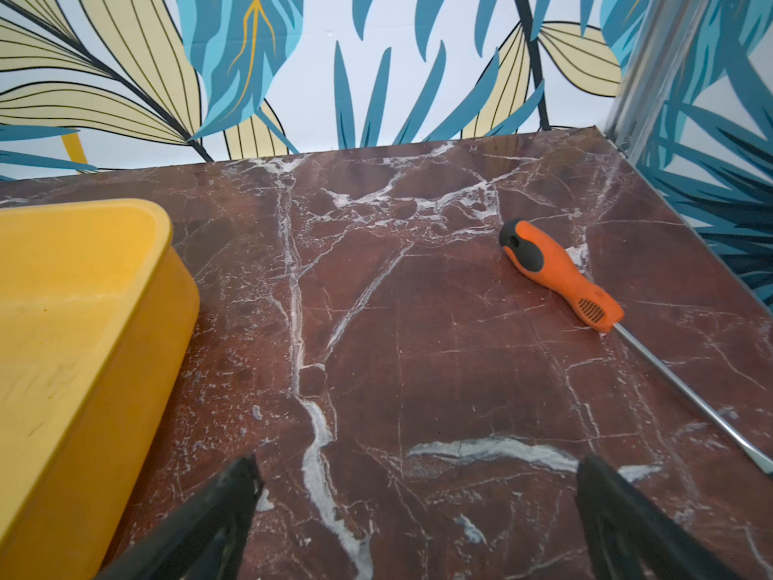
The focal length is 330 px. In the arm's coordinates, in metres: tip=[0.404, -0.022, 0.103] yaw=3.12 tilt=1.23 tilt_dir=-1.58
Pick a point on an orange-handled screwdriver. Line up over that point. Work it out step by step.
Orange-handled screwdriver: pixel (539, 258)
Going straight down, the gripper lands at: (421, 533)
Gap right in the image ≈ 0.087 m
Gap up in the image ≈ 0.148 m
Image right, in the arm's axes = (cos(yaw), sin(yaw)) = (cos(3.12), sin(3.12)) = (-1.000, 0.022)
Image up, in the arm's axes = (-sin(yaw), cos(yaw)) = (-0.022, -1.000)
Move = gap right × image right + gap up × image up = 0.087 × (-1.000, 0.022) + 0.148 × (-0.022, -1.000) = (-0.090, -0.146) m
Goal = tip + move = (0.404, -0.022) + (-0.090, -0.146) = (0.314, -0.168) m
Distance to move = √((-0.090)² + (-0.146)²) = 0.172 m
Lined up before the move (within 0.02 m)? 0.172 ≥ 0.02, so no
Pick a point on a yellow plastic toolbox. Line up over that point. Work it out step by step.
Yellow plastic toolbox: pixel (76, 290)
Going straight down, the gripper lands at: (421, 533)
Gap right in the image ≈ -0.262 m
Gap up in the image ≈ 0.139 m
Image right, in the arm's axes = (cos(yaw), sin(yaw)) = (cos(3.12), sin(3.12)) = (-1.000, 0.022)
Image up, in the arm's axes = (-sin(yaw), cos(yaw)) = (-0.022, -1.000)
Move = gap right × image right + gap up × image up = -0.262 × (-1.000, 0.022) + 0.139 × (-0.022, -1.000) = (0.259, -0.145) m
Goal = tip + move = (0.404, -0.022) + (0.259, -0.145) = (0.663, -0.167) m
Distance to move = √(0.259² + (-0.145)²) = 0.297 m
Lined up before the move (within 0.02 m)? 0.297 ≥ 0.02, so no
